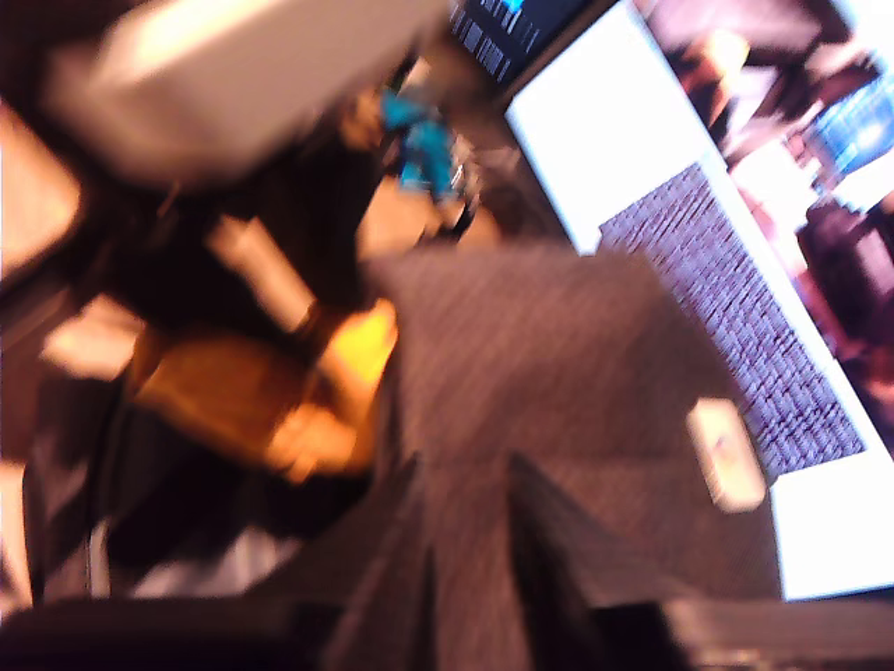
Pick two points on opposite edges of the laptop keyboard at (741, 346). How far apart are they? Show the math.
True size ≈ 26.5 cm
Edges: (645, 198), (817, 463)
Size in pixels = √((817 - 645)² + (463 - 198)²) = 316 px
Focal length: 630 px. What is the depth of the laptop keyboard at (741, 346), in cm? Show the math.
Depth = focal length × true size / size in pixels = 630 × 26.5 / 316 = 52.8 cm
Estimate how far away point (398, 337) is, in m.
0.211
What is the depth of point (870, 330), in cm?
48.2
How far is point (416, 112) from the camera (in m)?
0.714
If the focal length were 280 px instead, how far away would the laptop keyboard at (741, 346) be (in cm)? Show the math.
Depth = focal length × true size / size in pixels = 280 × 26.5 / 316 = 23.5 cm
